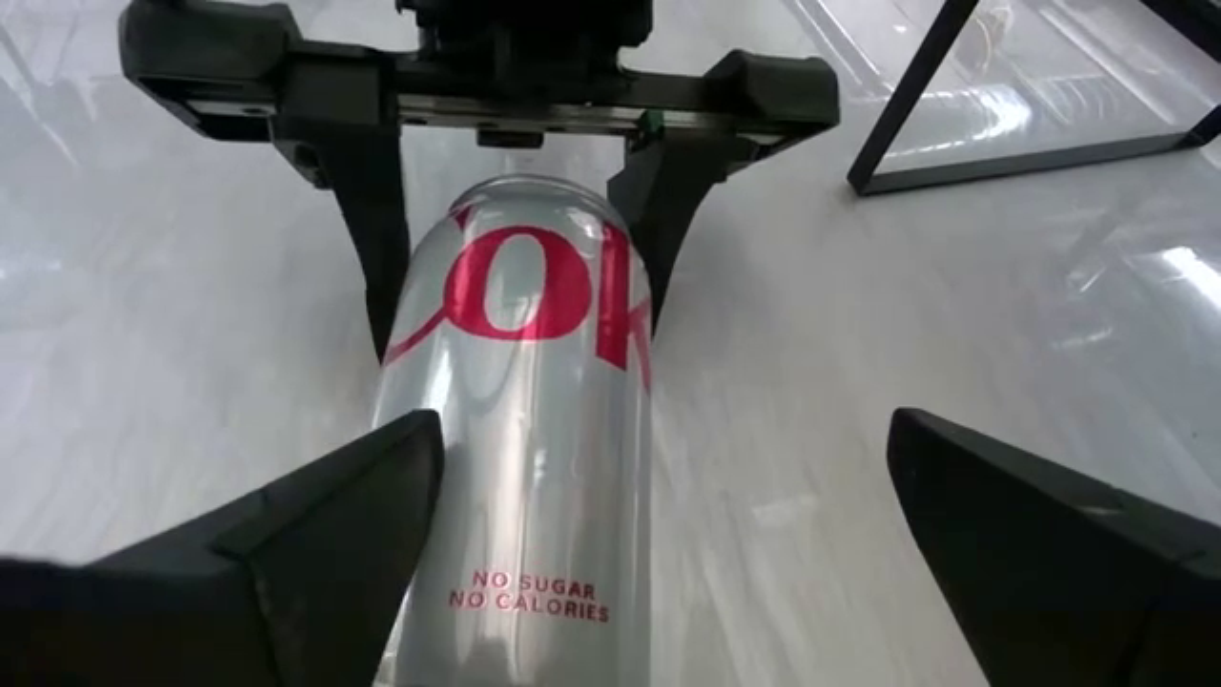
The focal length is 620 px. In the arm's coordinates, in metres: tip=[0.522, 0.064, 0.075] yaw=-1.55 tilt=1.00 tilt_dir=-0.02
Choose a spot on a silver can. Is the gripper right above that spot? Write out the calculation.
Silver can: pixel (510, 420)
Where the gripper would land: (633, 569)
Error right in the image ≈ -0.029 m
Error up in the image ≈ 0.006 m
Image right, in the arm's axes = (cos(yaw), sin(yaw)) = (cos(-1.55), sin(-1.55)) = (0.021, -1.000)
Image up, in the arm's axes = (-sin(yaw), cos(yaw)) = (1.000, 0.021)
Move = error right × image right + error up × image up = -0.029 × (0.021, -1.000) + 0.006 × (1.000, 0.021) = (0.005, 0.029) m
Goal = tip + move = (0.522, 0.064) + (0.005, 0.029) = (0.527, 0.093) m
Length of the move = √(0.005² + 0.029²) = 0.029 m
Lined up (within 0.02 m)? 0.029 ≥ 0.02, so no
